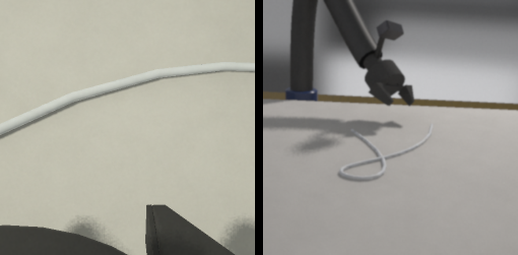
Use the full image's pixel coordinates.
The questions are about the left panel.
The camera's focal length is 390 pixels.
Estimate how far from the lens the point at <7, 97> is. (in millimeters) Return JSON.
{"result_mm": 218}
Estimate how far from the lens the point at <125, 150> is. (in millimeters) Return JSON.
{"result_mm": 214}
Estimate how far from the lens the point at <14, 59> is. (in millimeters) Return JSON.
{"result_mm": 232}
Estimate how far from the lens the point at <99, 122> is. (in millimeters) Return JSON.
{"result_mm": 220}
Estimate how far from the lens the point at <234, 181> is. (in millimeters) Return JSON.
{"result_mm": 215}
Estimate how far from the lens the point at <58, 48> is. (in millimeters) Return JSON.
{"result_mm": 241}
